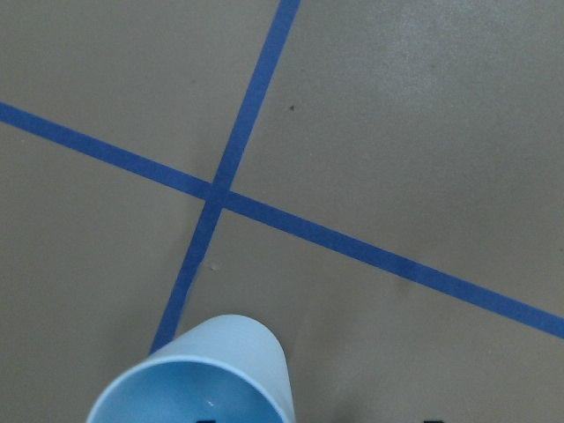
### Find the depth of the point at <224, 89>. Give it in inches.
Approx. 8.4 in.

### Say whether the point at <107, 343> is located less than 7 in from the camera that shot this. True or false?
False.

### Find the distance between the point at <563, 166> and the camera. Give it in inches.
Approx. 7.9 in.

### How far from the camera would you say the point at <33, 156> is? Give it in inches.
Approx. 8.8 in.

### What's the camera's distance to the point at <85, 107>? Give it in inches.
Approx. 8.6 in.

